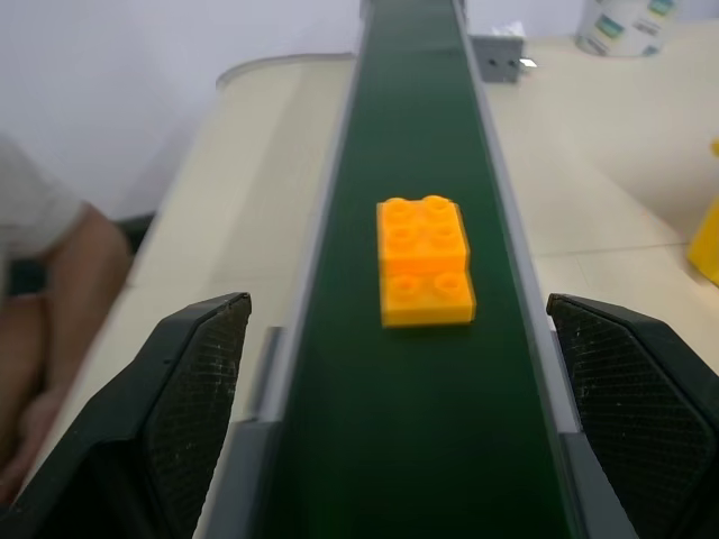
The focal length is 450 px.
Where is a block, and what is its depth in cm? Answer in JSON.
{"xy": [422, 240], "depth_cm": 14.2}
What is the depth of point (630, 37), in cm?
47.4
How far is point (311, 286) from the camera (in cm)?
15.5
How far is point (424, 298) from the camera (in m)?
0.135
